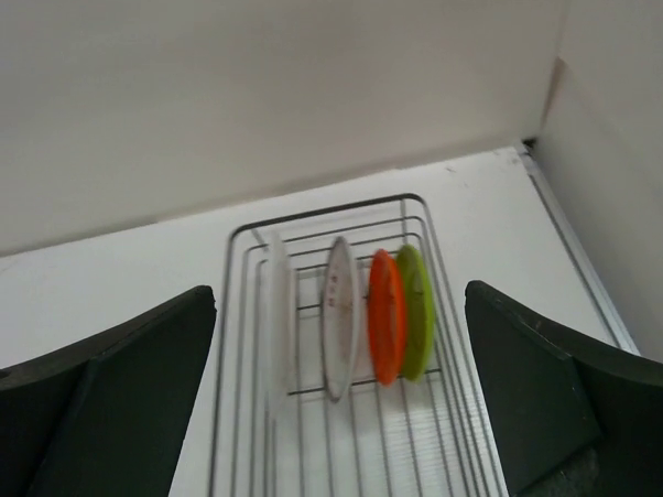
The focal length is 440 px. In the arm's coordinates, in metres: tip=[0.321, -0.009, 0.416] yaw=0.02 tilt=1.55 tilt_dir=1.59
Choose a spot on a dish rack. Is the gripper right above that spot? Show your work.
Dish rack: at (408, 439)
Where the gripper would land: (421, 484)
Offset right in the image ≈ -0.011 m
Offset up in the image ≈ 0.045 m
Image right, in the arm's axes = (cos(yaw), sin(yaw)) = (cos(0.02), sin(0.02)) = (1.000, 0.020)
Image up, in the arm's axes = (-sin(yaw), cos(yaw)) = (-0.020, 1.000)
Move = offset right * image right + offset up * image up = -0.011 * (1.000, 0.020) + 0.045 * (-0.020, 1.000) = (-0.012, 0.045) m
Target = tip + move = (0.321, -0.009) + (-0.012, 0.045) = (0.309, 0.036) m
Distance to move = sqrt((-0.012)^2 + 0.045^2) = 0.047 m
Lined up (within 0.02 m)? 0.047 >= 0.02, so no
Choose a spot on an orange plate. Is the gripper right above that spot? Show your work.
Orange plate: at (386, 301)
Where the gripper would land: (421, 484)
Offset right in the image ≈ -0.016 m
Offset up in the image ≈ 0.165 m
Image right, in the arm's axes = (cos(yaw), sin(yaw)) = (cos(0.02), sin(0.02)) = (1.000, 0.020)
Image up, in the arm's axes = (-sin(yaw), cos(yaw)) = (-0.020, 1.000)
Move = offset right * image right + offset up * image up = -0.016 * (1.000, 0.020) + 0.165 * (-0.020, 1.000) = (-0.019, 0.165) m
Target = tip + move = (0.321, -0.009) + (-0.019, 0.165) = (0.302, 0.156) m
Distance to move = sqrt((-0.019)^2 + 0.165^2) = 0.166 m
Lined up (within 0.02 m)? 0.166 >= 0.02, so no
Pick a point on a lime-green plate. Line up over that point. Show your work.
Lime-green plate: at (410, 262)
Where the gripper would land: (421, 484)
Offset right in the image ≈ 0.016 m, after correcting for the viewing angle (in raw pixels, the point is left of the landing spot)
Offset up in the image ≈ 0.194 m
Image right, in the arm's axes = (cos(yaw), sin(yaw)) = (cos(0.02), sin(0.02)) = (1.000, 0.020)
Image up, in the arm's axes = (-sin(yaw), cos(yaw)) = (-0.020, 1.000)
Move = offset right * image right + offset up * image up = 0.016 * (1.000, 0.020) + 0.194 * (-0.020, 1.000) = (0.012, 0.194) m
Target = tip + move = (0.321, -0.009) + (0.012, 0.194) = (0.333, 0.185) m
Distance to move = sqrt(0.012^2 + 0.194^2) = 0.194 m
Already lined up (within 0.02 m)? 0.194 >= 0.02, so no
